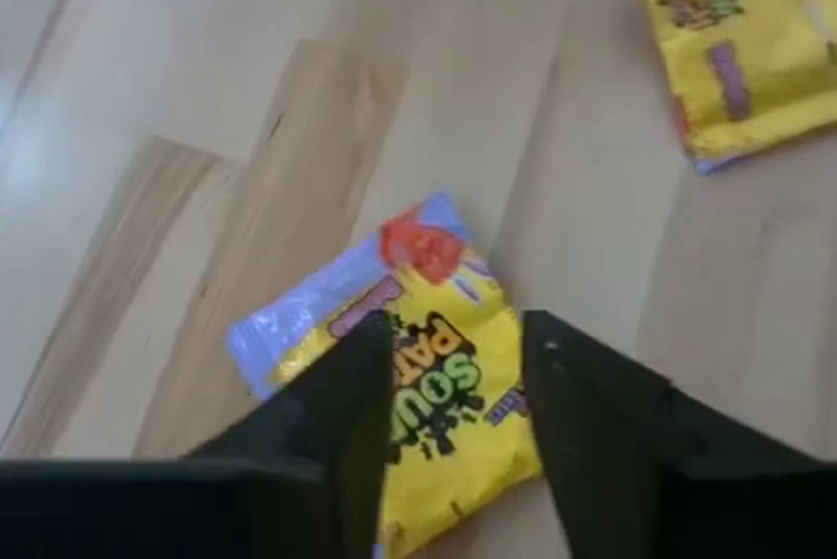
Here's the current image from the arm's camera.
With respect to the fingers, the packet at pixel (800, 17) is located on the right.
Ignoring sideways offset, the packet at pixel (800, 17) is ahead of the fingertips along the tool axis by 83 millimeters.
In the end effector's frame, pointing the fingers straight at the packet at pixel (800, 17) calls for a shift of 102 millimeters right and 54 millimeters up.
